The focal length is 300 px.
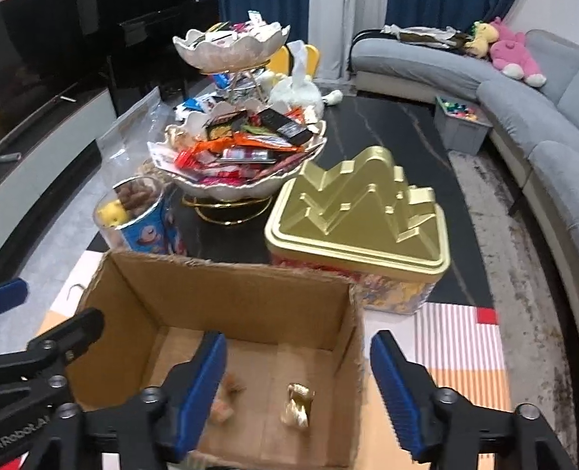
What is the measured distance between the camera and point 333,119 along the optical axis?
29.58 inches

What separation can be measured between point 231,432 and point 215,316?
0.424 ft

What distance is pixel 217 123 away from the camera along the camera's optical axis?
51.3 centimetres

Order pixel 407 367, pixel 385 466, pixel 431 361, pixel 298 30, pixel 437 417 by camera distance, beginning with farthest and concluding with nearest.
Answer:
pixel 298 30 > pixel 431 361 > pixel 385 466 > pixel 407 367 > pixel 437 417

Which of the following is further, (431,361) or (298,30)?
(298,30)

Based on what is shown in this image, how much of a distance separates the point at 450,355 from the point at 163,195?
404 mm

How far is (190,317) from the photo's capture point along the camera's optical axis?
0.322 metres

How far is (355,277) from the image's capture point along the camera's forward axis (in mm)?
331

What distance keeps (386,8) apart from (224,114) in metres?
2.158

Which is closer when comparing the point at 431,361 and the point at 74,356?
the point at 74,356

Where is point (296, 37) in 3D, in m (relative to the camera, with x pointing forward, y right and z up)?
(2.008, 0.039, 1.551)

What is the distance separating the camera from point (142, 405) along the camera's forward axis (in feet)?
0.233

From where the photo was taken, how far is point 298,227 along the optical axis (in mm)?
318

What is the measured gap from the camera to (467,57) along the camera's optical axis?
1485mm

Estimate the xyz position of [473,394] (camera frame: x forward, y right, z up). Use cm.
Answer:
(28.4, 22.6, -19.3)

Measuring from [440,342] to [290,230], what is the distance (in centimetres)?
23.9

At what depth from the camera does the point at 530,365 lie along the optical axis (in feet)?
2.084

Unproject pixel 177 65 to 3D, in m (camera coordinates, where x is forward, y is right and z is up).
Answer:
(1.619, -0.712, 1.084)

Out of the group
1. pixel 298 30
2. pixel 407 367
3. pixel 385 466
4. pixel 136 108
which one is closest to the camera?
pixel 407 367

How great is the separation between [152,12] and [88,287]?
1.786 m

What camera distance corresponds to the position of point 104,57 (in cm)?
120.6

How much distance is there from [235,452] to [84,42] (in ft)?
6.180

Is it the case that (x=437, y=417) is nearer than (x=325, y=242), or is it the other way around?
(x=437, y=417)
